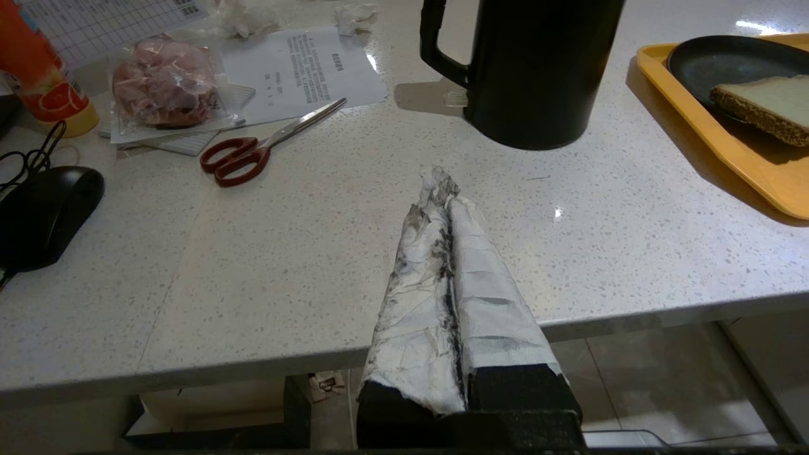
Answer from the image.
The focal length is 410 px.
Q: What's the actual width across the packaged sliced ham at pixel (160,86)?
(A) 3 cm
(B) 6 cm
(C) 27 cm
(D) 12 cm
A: (D) 12 cm
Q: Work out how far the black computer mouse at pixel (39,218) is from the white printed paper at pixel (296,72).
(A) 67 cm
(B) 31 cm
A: (B) 31 cm
